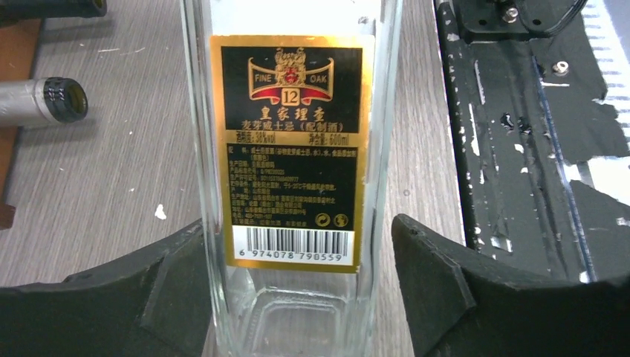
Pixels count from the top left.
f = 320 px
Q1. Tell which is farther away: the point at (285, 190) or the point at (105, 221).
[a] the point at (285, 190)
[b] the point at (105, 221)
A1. [b]

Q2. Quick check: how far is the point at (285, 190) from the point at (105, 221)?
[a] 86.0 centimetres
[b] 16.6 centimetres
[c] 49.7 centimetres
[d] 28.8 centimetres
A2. [b]

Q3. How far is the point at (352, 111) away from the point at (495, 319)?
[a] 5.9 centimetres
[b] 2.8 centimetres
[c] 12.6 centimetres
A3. [a]

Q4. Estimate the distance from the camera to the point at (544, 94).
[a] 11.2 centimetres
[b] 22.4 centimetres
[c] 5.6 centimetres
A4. [b]

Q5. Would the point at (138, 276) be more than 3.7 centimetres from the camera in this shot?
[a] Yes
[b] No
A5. [a]

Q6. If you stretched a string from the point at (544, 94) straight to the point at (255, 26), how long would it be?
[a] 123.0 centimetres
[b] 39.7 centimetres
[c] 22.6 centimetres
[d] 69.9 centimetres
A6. [c]

